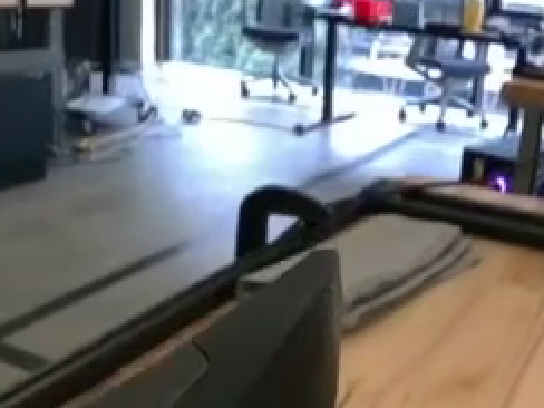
Query: Say whether point (148, 261) sits closer to the lens than point (357, 148) does.
Result: yes
Query: Say whether point (440, 326) sits closer to the lens than point (208, 161) does.
Result: yes
Query: Say whether point (346, 362) sits closer to the lens than point (161, 27) does.
Result: yes
Query: How much distance lies between point (161, 27) and point (346, 362), point to point? Answer in metres. No need to be exact. Tell me briefly.
Result: 5.2 metres or so.
